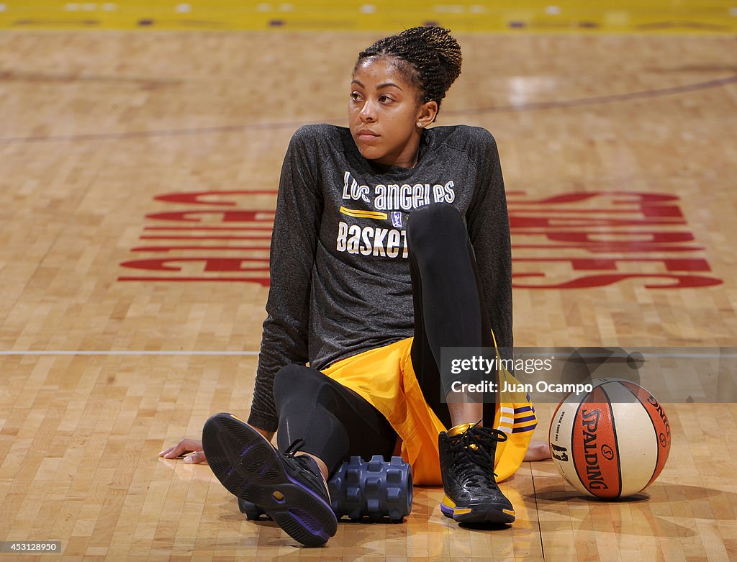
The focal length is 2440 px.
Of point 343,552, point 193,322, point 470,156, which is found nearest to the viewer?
point 343,552

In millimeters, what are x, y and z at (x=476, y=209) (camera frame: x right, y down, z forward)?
(258, -171, 5824)

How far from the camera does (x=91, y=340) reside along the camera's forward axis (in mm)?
8305

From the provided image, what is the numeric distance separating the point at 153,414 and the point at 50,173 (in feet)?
21.4

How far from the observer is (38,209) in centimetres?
1183

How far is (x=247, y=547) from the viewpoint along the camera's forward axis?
4.98 meters

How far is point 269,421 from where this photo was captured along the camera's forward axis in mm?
5801

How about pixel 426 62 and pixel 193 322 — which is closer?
pixel 426 62

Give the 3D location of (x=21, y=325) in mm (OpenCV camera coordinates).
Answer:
(-1224, 157, 8617)

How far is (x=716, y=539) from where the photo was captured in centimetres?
516

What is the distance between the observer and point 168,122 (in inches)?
627

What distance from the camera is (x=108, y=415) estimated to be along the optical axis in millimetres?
6855

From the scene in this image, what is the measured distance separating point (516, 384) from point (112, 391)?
1.98 meters

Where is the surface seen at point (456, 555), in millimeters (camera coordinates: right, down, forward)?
(177, 550, 4902)

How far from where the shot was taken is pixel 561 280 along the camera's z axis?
9.98m

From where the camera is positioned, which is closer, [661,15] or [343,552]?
[343,552]

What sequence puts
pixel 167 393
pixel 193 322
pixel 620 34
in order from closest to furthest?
pixel 167 393, pixel 193 322, pixel 620 34

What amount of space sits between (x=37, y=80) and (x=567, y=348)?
1076 centimetres

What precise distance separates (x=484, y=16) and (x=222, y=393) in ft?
55.7

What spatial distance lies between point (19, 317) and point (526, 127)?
24.4ft

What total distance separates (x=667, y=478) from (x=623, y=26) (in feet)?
58.4

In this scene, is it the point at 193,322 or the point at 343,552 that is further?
the point at 193,322

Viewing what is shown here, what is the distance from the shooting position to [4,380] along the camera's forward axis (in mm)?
7434
